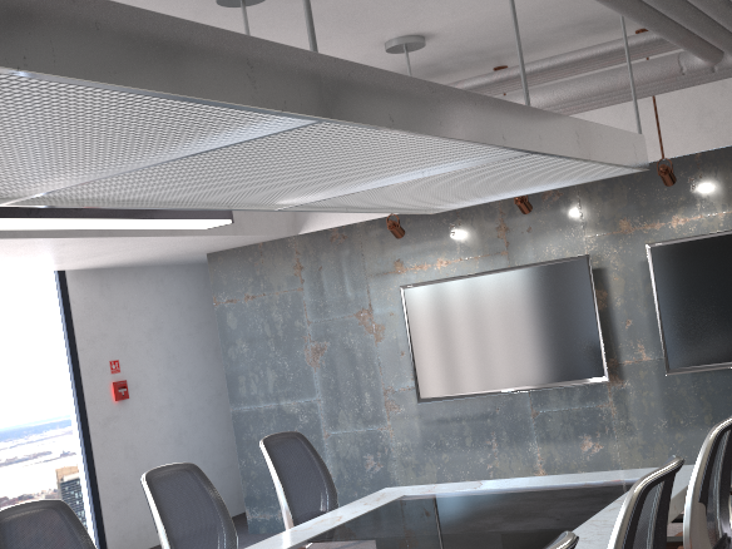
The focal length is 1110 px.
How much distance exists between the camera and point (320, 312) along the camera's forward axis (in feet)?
31.1

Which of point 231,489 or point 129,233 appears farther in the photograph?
point 231,489

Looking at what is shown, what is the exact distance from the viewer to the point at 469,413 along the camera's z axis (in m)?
8.80

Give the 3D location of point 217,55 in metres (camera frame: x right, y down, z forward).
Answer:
(-0.37, -0.54, 2.79)

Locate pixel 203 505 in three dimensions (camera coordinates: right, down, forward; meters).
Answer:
(-0.79, 1.13, 5.47)

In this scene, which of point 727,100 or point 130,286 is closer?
point 727,100

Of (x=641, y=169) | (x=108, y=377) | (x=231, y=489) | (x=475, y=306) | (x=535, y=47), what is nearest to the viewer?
(x=641, y=169)

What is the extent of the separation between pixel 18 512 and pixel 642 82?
3.96 metres

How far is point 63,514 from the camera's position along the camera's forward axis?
4.89m

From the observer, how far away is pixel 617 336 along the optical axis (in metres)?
8.16

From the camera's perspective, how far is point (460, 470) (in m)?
8.86

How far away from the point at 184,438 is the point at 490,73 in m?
5.21

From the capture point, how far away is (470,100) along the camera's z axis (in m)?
4.08

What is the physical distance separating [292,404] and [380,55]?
370cm

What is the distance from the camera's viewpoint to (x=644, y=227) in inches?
316

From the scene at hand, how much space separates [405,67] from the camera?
744cm

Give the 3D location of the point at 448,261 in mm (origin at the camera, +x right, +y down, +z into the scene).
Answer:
(656, -105, 8842)

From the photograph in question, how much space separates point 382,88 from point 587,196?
197 inches

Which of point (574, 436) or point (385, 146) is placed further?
point (574, 436)

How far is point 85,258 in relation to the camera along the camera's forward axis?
29.1 feet

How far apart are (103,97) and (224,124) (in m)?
0.57

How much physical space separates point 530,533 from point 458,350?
4.21m

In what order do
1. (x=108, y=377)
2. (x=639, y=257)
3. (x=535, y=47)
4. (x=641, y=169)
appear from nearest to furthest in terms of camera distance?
(x=641, y=169), (x=535, y=47), (x=639, y=257), (x=108, y=377)
